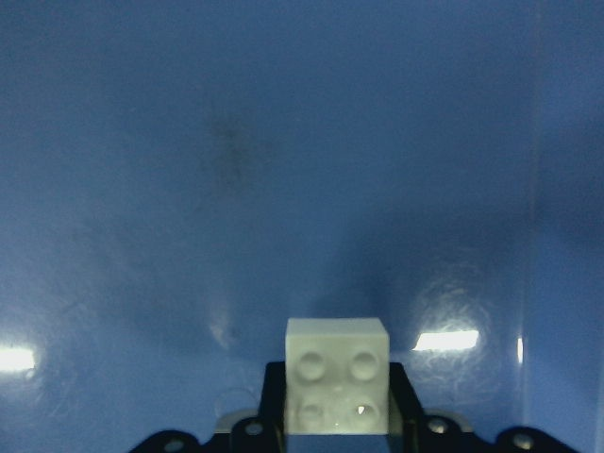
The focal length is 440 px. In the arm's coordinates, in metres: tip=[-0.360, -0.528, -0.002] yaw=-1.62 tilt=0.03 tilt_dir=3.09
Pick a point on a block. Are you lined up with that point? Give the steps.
Block: pixel (336, 358)
Going straight down, the gripper lands at: (338, 384)
Error right in the picture ≈ -0.002 m
Error up in the picture ≈ 0.020 m
Picture right, in the arm's axes = (cos(yaw), sin(yaw)) = (cos(-1.62), sin(-1.62)) = (-0.049, -0.999)
Picture up, in the arm's axes = (-sin(yaw), cos(yaw)) = (0.999, -0.049)
Move = error right × picture right + error up × picture up = -0.002 × (-0.049, -0.999) + 0.020 × (0.999, -0.049) = (0.020, 0.001) m
Target = tip + move = (-0.360, -0.528) + (0.020, 0.001) = (-0.340, -0.527) m
Length of the move = √(0.020² + 0.001²) = 0.02002 m
Lined up (within 0.02 m)? 0.02002 ≥ 0.02, so no
